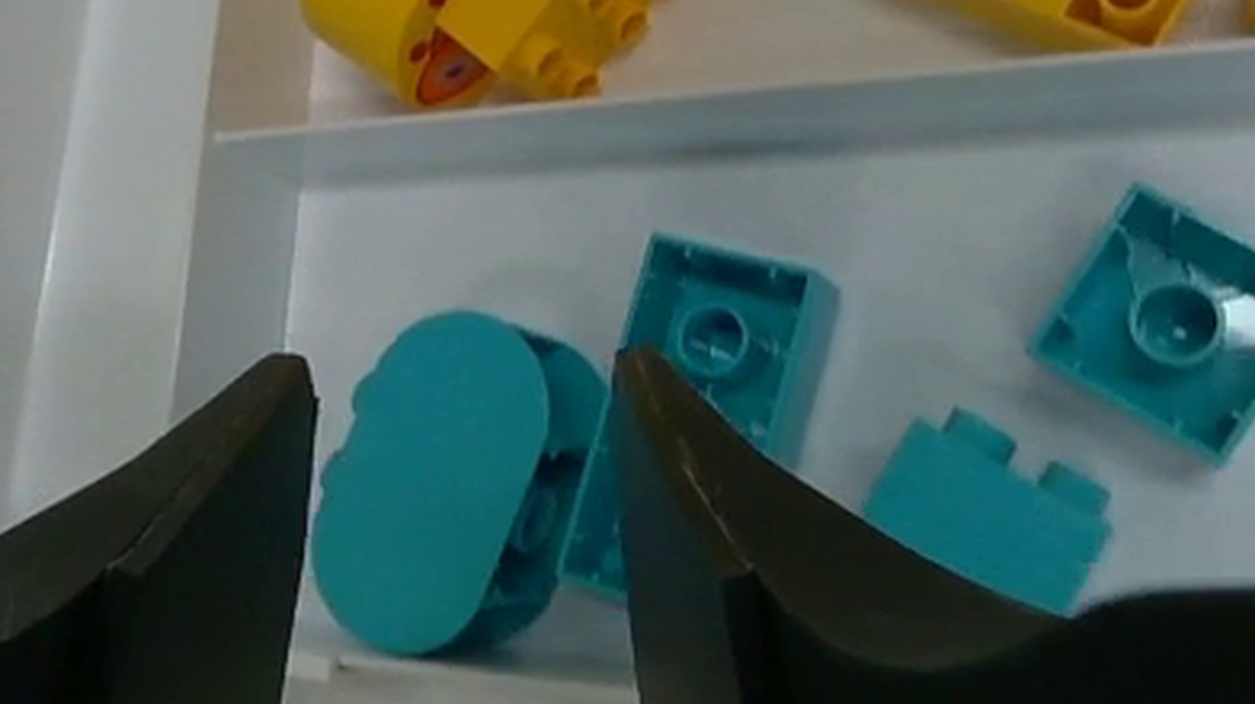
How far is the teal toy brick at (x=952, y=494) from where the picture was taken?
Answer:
The range from the camera to the teal toy brick at (x=952, y=494) is 188 mm.
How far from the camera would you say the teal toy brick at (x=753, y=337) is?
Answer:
The depth of the teal toy brick at (x=753, y=337) is 219 mm.
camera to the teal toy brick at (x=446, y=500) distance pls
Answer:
The teal toy brick at (x=446, y=500) is at a depth of 226 mm.
